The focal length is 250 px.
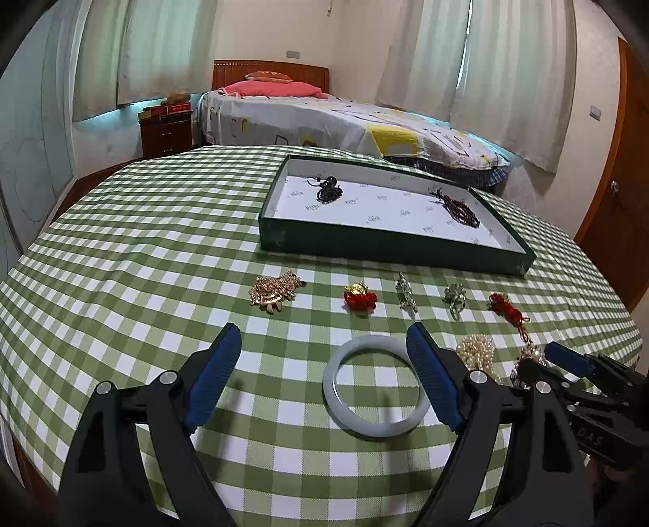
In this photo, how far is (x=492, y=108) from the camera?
46.83 inches

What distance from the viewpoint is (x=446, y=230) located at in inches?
12.18

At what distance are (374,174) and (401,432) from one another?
0.36 metres

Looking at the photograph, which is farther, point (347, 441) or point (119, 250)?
point (119, 250)

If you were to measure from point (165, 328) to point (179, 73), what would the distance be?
244.0 cm

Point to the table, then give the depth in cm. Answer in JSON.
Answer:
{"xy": [142, 226], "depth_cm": 23.5}

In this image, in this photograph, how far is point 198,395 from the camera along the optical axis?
0.217 feet

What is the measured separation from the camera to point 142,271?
0.595 ft

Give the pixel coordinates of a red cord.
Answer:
(506, 307)

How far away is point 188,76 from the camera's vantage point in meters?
1.50

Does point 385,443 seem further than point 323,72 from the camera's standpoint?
No

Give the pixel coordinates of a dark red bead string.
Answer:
[460, 206]

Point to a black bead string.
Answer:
(327, 189)

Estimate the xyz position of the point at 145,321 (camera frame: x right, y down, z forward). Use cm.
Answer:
(-13.2, 4.4, 14.6)

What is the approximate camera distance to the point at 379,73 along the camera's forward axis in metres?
1.90

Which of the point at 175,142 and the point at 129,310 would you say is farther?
the point at 175,142

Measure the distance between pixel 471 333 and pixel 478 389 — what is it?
0.453ft

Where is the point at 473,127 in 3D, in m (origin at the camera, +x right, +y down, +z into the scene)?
(1.082, -0.983, 1.391)

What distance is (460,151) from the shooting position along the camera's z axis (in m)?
0.99

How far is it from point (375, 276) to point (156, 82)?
2449 millimetres

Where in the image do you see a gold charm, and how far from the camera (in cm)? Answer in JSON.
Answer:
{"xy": [359, 296], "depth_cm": 18.1}

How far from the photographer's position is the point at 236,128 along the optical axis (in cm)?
118.8

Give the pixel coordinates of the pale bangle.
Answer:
[376, 384]
